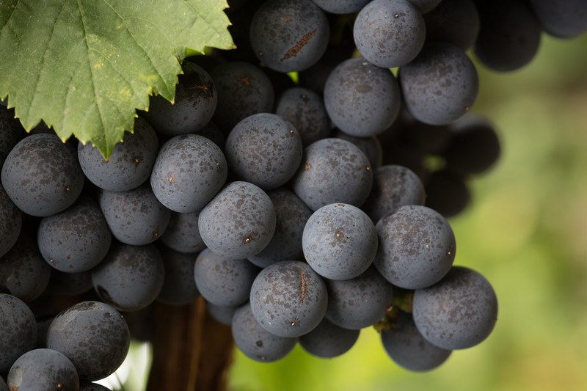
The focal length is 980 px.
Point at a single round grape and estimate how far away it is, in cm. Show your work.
Pixel: (456, 309)
Endpoints: (417, 329), (494, 291)
Size in the image = √((494 - 417)² + (329 - 291)²) = 86 px
Actual size ≈ 1.5 cm
Depth = focal length × actual size / size in the image = 980 × 1.5 / 86 = 17.1 cm
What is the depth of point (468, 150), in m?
0.222
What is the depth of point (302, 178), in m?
0.172
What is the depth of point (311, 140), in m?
0.179
